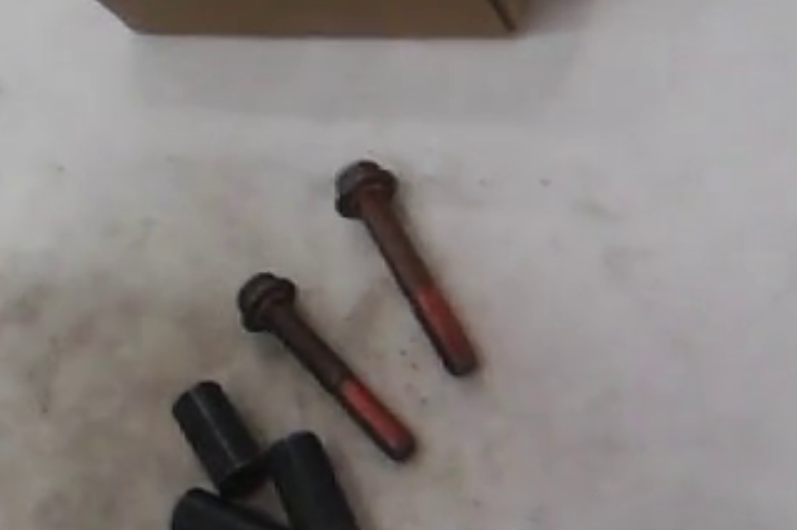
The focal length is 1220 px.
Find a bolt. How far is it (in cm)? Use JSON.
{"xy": [368, 191], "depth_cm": 37.8}
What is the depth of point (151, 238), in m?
0.427
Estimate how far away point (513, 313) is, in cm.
35.5
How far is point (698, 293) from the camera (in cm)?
33.2
